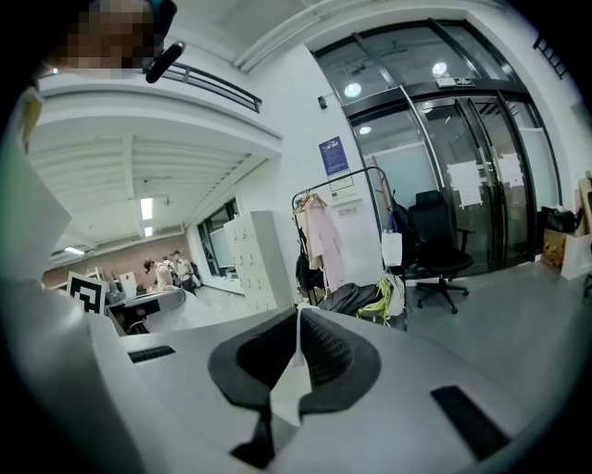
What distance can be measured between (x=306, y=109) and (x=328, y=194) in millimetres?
1360

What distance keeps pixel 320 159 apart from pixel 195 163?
6.627ft

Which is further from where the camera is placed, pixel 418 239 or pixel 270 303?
pixel 270 303

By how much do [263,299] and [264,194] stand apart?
1830mm

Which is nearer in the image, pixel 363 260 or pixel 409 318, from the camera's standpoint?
pixel 409 318

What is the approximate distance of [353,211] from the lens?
165.5 centimetres

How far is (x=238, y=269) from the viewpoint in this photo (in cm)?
250.0

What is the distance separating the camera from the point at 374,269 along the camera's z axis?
5.374ft

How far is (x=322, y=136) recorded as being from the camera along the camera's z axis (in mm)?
1628

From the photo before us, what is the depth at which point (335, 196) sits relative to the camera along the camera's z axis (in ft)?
5.619

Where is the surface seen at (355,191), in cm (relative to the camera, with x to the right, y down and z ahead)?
(71.1, -55.5, 156.8)

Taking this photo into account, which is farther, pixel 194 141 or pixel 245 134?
pixel 245 134

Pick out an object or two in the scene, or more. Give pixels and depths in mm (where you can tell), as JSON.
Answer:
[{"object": "black office chair", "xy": [434, 245]}, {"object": "black clothes rack", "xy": [344, 218], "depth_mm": 1739}, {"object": "cloth", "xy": [294, 380]}]

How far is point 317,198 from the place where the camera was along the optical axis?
4.852 ft

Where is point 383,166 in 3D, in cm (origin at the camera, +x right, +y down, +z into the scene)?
(117.8, -97.1, 160.6)

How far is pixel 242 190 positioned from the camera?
2710mm

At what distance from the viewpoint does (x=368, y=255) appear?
1.653m

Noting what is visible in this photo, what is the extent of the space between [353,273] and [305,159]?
1.732 meters
